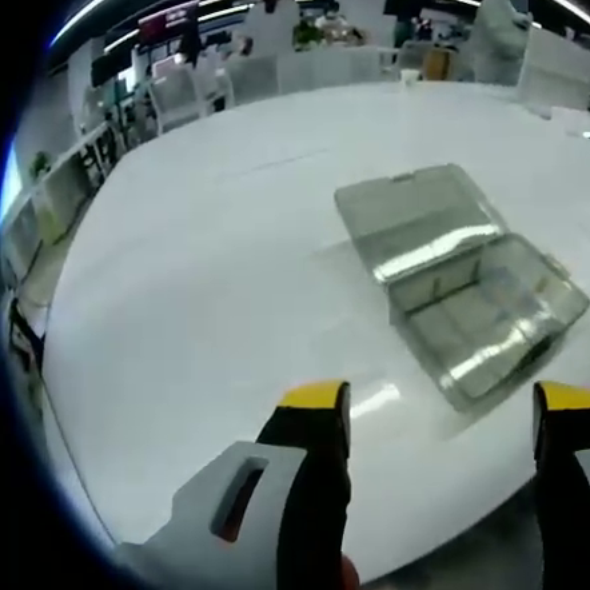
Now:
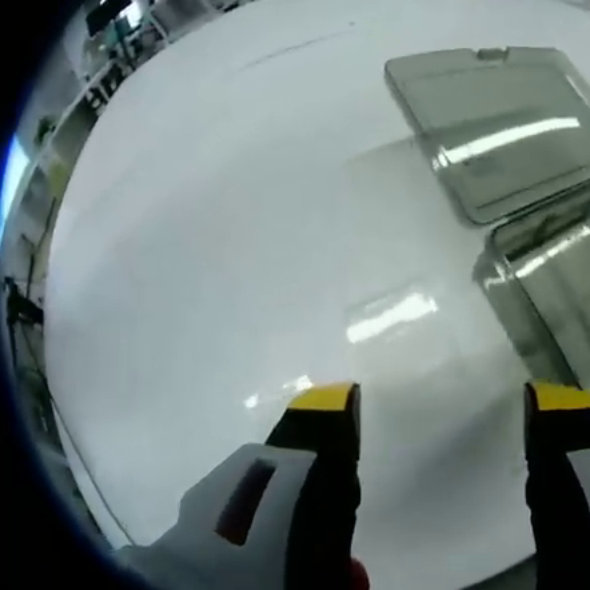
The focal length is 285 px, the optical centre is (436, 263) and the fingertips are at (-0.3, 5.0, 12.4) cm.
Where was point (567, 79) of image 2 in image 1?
[462, 185]
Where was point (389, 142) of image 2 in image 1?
[335, 243]
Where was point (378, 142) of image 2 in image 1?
[327, 243]
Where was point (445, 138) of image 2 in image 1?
[371, 242]
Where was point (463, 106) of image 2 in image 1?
[382, 217]
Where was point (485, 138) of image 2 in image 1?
[396, 237]
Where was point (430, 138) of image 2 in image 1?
[360, 243]
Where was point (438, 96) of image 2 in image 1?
[367, 211]
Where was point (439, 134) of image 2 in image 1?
[367, 239]
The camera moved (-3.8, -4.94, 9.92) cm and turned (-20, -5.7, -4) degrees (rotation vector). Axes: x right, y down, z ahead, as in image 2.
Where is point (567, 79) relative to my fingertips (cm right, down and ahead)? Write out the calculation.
Match in image 1: (462, 185)
Lens distortion: too large to triangulate
Depth ≈ 18.4 cm
Right of the camera ≈ 11.1 cm
Down from the camera ≈ -15.6 cm
From the fingertips = (right, down, depth) - fingertips = (11.1, -15.6, 18.4) - (-0.3, 5.0, 12.4) = (11.4, -20.6, 6.0) cm
Between the fingers? no
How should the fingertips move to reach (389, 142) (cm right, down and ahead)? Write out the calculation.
Match in image 1: (335, 243)
Lens distortion: too large to triangulate
Depth ≈ 20.6 cm
Right of the camera ≈ -3.7 cm
Down from the camera ≈ -9.5 cm
From the fingertips = (right, down, depth) - fingertips = (-3.7, -9.5, 20.6) - (-0.3, 5.0, 12.4) = (-3.4, -14.5, 8.2) cm
Between the fingers? no
